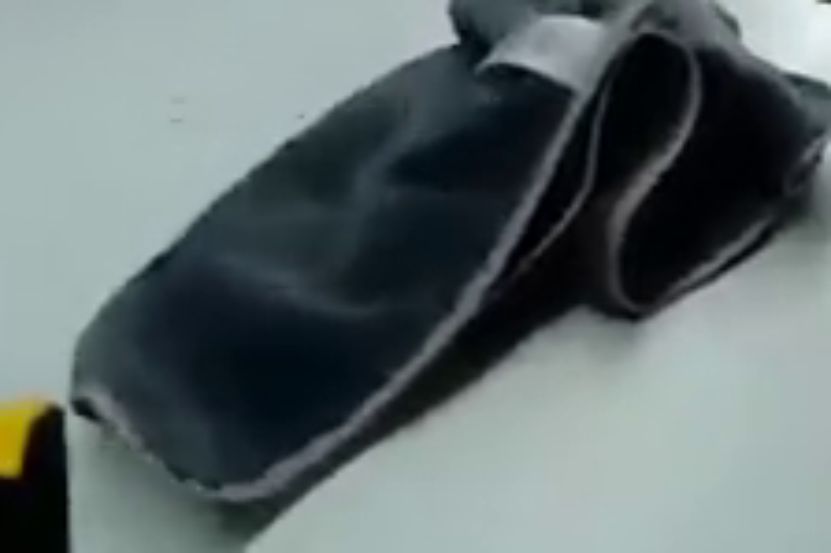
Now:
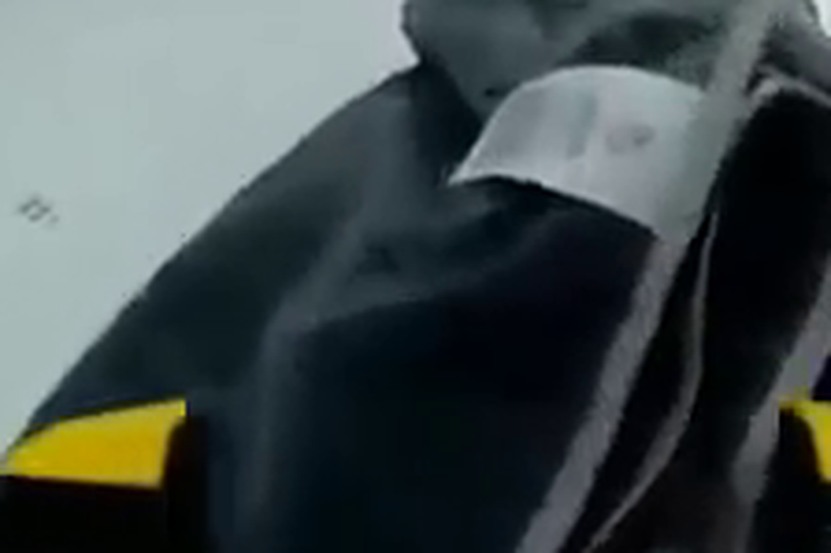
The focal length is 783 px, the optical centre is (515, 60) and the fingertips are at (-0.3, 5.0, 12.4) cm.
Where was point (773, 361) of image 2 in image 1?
[632, 172]
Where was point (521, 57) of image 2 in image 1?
[518, 21]
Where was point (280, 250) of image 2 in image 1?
[366, 134]
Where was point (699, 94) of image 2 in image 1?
[603, 28]
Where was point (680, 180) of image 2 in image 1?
[589, 67]
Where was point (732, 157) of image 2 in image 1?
[618, 61]
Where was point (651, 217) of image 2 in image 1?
[574, 82]
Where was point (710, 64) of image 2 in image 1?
[615, 16]
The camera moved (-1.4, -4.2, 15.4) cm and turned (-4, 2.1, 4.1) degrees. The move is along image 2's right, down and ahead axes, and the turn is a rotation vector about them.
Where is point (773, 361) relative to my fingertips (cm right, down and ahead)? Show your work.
In image 1: (632, 172)
Lens distortion: too large to triangulate
Estimated depth ≈ 14.2 cm
Right of the camera ≈ 5.2 cm
Down from the camera ≈ 6.0 cm
Offset = (right, down, depth) - fingertips = (5.2, 6.0, 14.2) - (-0.3, 5.0, 12.4) = (5.5, 1.0, 1.8) cm
Would the fingertips close on that exact spot? no
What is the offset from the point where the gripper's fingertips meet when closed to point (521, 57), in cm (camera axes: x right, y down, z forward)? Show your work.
In image 1: (518, 21)
Lens distortion: small
With the camera's turn undone = (518, 21) rotated by (4, -2.1, -4.1) degrees = (484, -33)
Parallax in y = -33 - 57 = -90 px
Pixels from centre = -33 - 60 = -93 px
Depth = (focal length * move down - pixels from centre * move ahead) / parallax = (783 * (-4.2) - (-93) * 15.4) / (-90) = (-3288.6 - (-1432.2)) / (-90) = -1856.4 / (-90) = 20.6 cm
Right of the camera = (x - centre x) * depth / focal length = (521 - 515) * 20.6 / 783 = 0.2 cm
Down from the camera = (y - centre y) * depth / focal length = (57 - 60) * 20.6 / 783 = -0.1 cm
Offset = (right, down, depth) - fingertips = (0.2, -0.1, 20.6) - (-0.3, 5.0, 12.4) = (0.5, -5.1, 8.2) cm
Would the fingertips close on that exact spot? no
